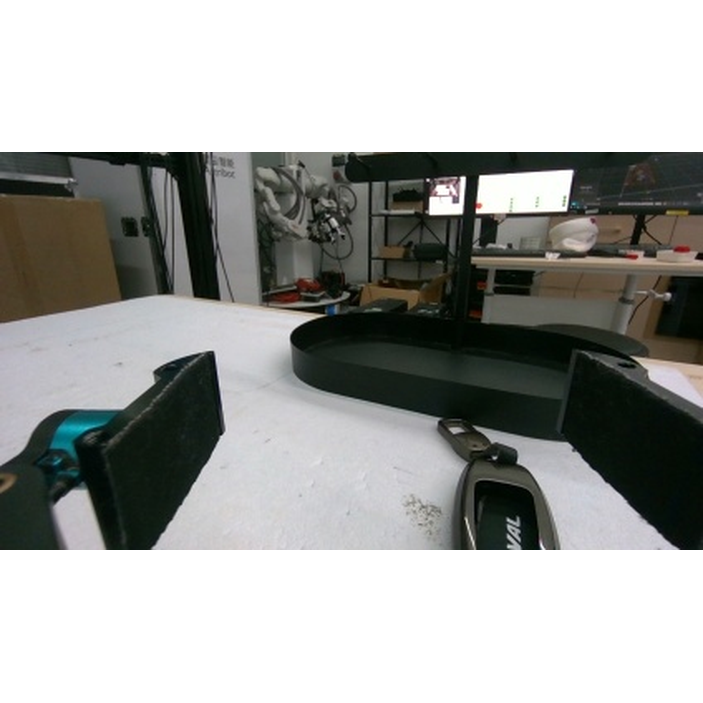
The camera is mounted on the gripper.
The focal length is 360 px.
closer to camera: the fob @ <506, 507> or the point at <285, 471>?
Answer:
fob @ <506, 507>
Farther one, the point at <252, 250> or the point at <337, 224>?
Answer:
point at <337, 224>
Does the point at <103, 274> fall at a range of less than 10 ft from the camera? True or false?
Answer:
True.
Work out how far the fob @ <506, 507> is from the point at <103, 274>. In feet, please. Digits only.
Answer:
6.8
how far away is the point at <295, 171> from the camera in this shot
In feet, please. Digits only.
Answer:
8.9
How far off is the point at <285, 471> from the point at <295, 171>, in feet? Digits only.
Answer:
9.6
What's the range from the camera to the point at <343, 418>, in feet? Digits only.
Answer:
0.9
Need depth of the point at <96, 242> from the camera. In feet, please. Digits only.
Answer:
5.6
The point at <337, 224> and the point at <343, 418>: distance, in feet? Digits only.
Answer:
9.9
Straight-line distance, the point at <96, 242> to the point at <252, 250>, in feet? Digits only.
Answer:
3.0
